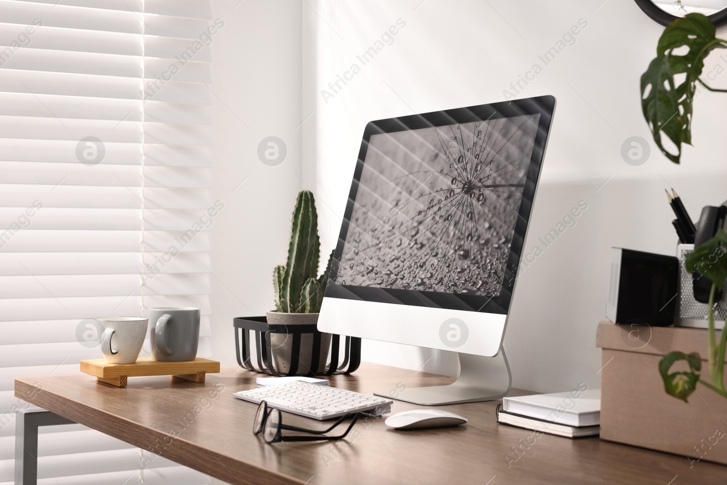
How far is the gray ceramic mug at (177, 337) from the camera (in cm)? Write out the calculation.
Endpoints: (174, 307), (174, 361)
Real span ≈ 10.4 cm
Span in the image = 361 - 307 = 54 px
Focal length ≈ 650 px
Depth = focal length · real span / span in the image = 650 · 10.4 / 54 = 125.2 cm
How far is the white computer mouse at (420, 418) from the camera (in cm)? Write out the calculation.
Endpoints: (385, 424), (467, 419)
Real span ≈ 10.6 cm
Span in the image = √((467 - 385)² + (424 - 419)²) = 82 px
Depth = focal length · real span / span in the image = 650 · 10.6 / 82 = 84.0 cm
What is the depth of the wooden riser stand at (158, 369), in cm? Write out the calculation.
Endpoints: (81, 371), (220, 367)
Real span ≈ 25.7 cm
Span in the image = √((220 - 81)² + (371 - 367)²) = 139 px
Depth = focal length · real span / span in the image = 650 · 25.7 / 139 = 120.2 cm
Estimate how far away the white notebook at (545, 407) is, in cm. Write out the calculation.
Endpoints: (503, 409), (600, 400)
Real span ≈ 12.7 cm
Span in the image = √((600 - 503)² + (409 - 400)²) = 97 px
Depth = focal length · real span / span in the image = 650 · 12.7 / 97 = 85.1 cm
